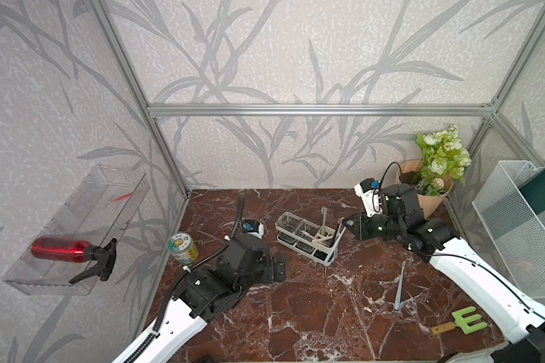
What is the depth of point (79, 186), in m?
0.696
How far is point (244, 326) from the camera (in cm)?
86.3
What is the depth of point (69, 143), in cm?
67.5
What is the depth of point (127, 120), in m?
0.891
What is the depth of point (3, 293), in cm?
53.1
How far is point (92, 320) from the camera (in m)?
0.748
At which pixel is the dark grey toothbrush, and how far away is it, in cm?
(324, 209), 91.8 cm
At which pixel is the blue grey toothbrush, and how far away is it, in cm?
(398, 300), 90.7 cm
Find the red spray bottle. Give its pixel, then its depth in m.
(60, 249), 0.555 m
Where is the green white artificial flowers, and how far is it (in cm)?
(445, 162), 93.5 cm
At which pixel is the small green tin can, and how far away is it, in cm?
(181, 246), 95.0 cm
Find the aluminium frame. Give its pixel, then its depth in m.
(500, 128), 0.949 m
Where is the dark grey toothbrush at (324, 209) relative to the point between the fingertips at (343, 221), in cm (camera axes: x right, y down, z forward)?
-4.4, -3.5, 15.2
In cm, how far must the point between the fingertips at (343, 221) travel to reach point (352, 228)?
4.7
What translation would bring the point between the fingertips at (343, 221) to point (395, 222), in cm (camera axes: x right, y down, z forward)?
9.4, -0.1, -14.8
